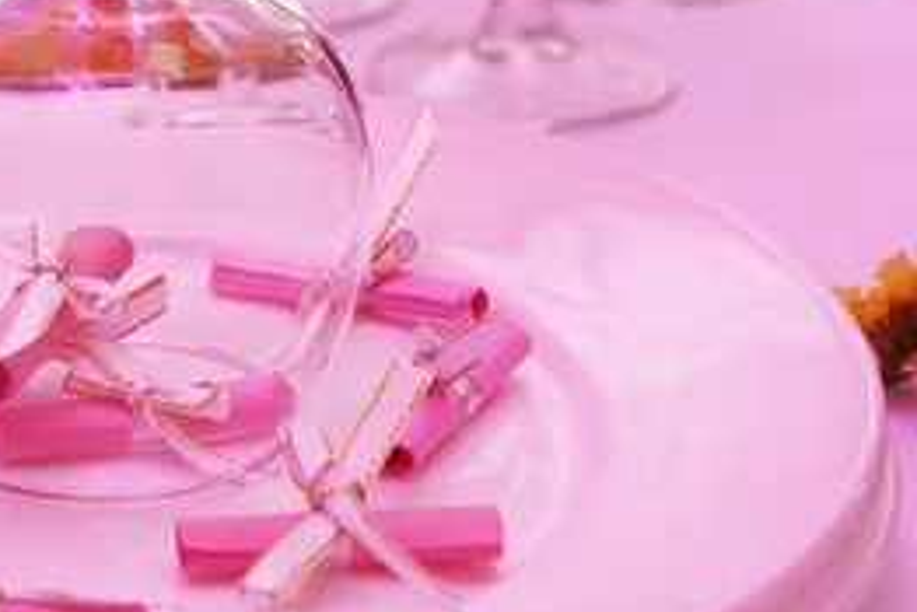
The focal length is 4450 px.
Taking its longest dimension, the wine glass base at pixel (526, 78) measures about 6.3 centimetres.
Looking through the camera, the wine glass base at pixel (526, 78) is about 93.9 centimetres away.
